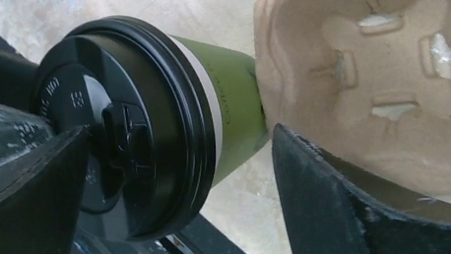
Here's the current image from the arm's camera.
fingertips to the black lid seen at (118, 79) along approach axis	0.3 in.
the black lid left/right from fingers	0.9 in to the left.
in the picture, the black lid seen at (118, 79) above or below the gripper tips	Above.
